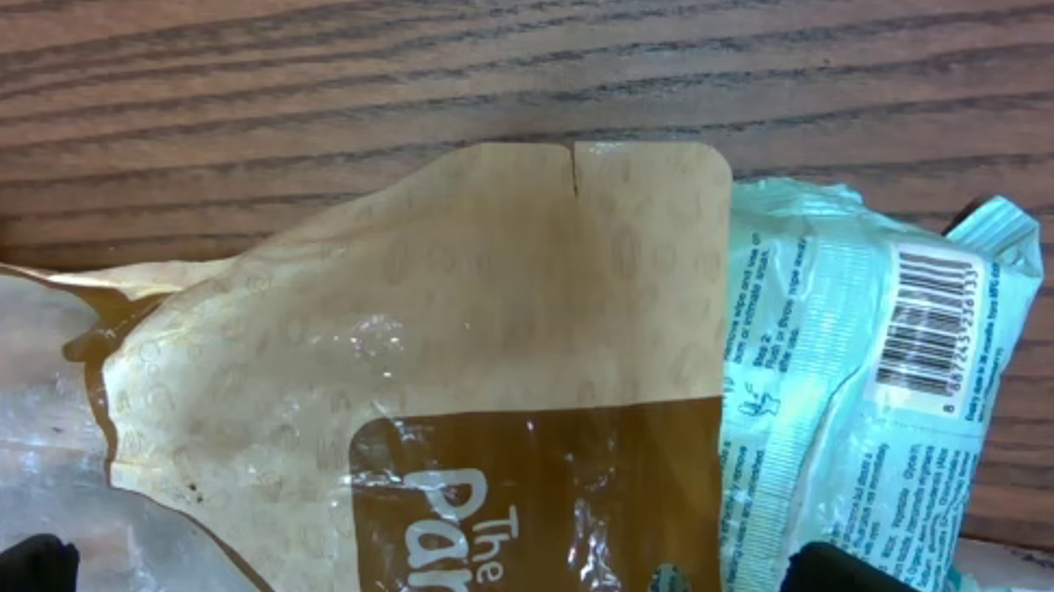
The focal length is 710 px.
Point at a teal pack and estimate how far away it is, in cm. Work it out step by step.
Position in the image: (846, 452)
Opposite edges: (722, 443), (982, 452)
Size in the image = sqrt((982 - 722)^2 + (452 - 443)^2) = 260 px
Physical size ≈ 4.4 cm
Distance from the camera = focal length * physical size / size in the image = 710 * 4.4 / 260 = 12.0 cm
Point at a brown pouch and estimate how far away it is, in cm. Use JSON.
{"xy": [478, 367], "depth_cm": 11.3}
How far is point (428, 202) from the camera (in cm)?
11.5
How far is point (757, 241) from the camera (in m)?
0.12
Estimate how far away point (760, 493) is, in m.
0.13
